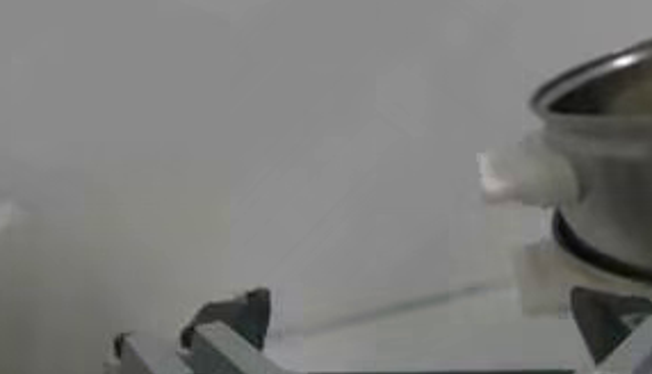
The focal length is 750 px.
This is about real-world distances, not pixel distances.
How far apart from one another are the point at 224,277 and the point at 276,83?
202 mm

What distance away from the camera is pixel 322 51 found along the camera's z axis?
0.699m

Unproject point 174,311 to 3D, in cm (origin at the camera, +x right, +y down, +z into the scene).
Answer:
(-15.1, 12.4, 78.3)

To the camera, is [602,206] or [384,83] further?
[384,83]

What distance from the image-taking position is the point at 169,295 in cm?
77.9

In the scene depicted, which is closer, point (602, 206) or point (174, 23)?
point (602, 206)

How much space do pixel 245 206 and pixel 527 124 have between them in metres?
0.284

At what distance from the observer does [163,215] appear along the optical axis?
0.759 m

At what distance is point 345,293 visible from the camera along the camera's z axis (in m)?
0.757

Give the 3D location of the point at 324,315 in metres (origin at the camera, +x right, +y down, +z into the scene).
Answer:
(0.000, 0.127, 0.765)

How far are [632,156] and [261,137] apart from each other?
473mm

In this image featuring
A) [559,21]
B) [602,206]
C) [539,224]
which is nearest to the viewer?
[602,206]

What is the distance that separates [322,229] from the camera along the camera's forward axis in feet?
2.436

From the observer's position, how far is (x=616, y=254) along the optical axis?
0.330 m

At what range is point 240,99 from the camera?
72.0cm

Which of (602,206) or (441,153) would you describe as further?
(441,153)

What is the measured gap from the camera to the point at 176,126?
0.735 meters

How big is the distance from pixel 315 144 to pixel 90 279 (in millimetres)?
271

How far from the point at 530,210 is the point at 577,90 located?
29.3cm

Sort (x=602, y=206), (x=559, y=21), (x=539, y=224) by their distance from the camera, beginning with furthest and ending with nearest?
(x=539, y=224) > (x=559, y=21) > (x=602, y=206)

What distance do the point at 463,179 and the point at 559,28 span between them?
16.7cm

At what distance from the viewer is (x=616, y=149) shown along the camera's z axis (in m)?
0.300

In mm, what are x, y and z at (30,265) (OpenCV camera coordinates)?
(-297, 78, 789)
